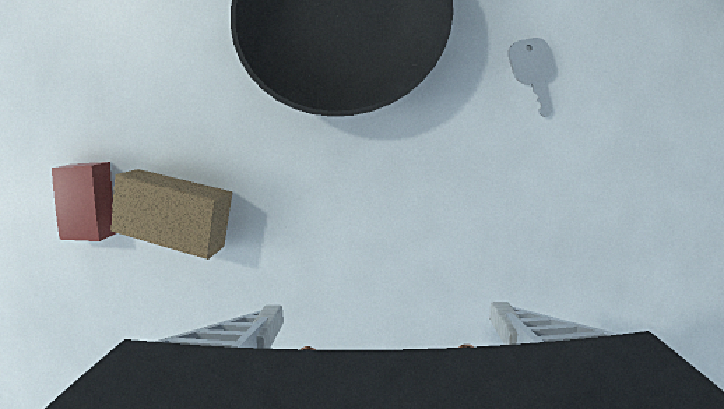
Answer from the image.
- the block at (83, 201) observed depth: 24.3 cm.
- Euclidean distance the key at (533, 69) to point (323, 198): 15.0 cm.
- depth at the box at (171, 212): 23.3 cm.
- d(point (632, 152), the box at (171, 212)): 29.3 cm.
